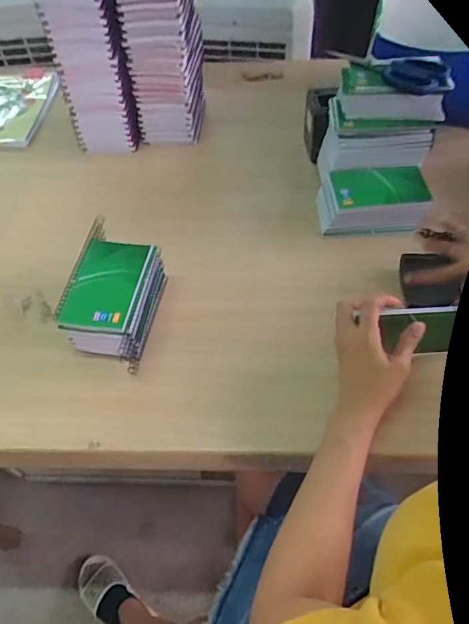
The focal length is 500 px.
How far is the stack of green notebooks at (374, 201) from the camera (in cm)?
75.5
